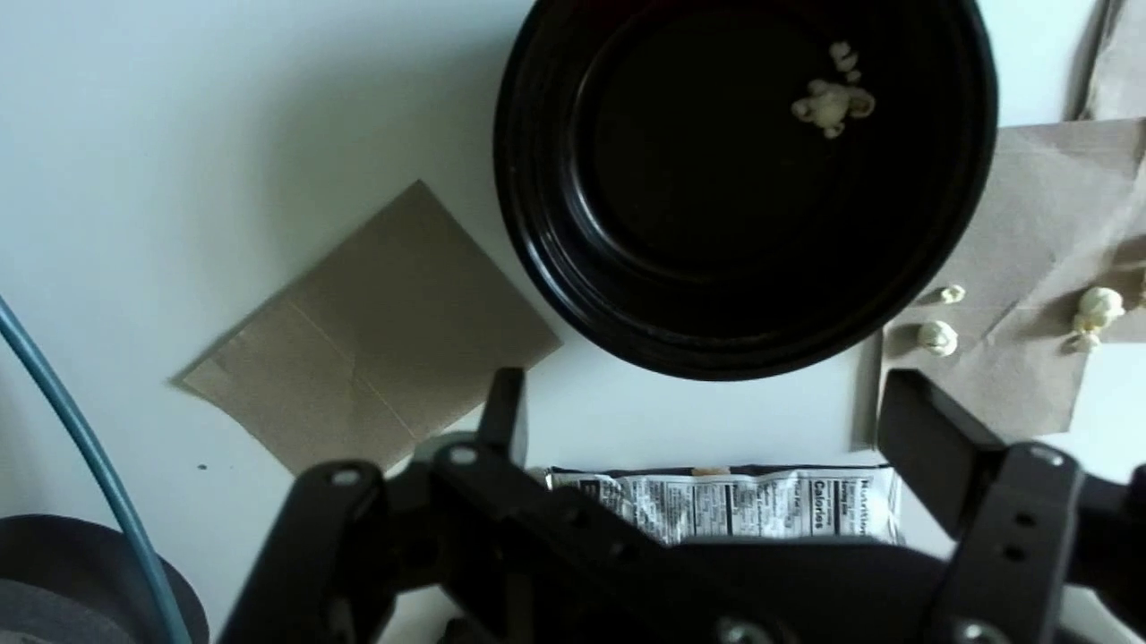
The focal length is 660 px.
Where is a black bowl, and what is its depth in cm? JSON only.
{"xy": [730, 238], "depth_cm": 28.3}
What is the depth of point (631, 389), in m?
0.334
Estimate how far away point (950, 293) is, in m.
0.290
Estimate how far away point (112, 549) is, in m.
0.364
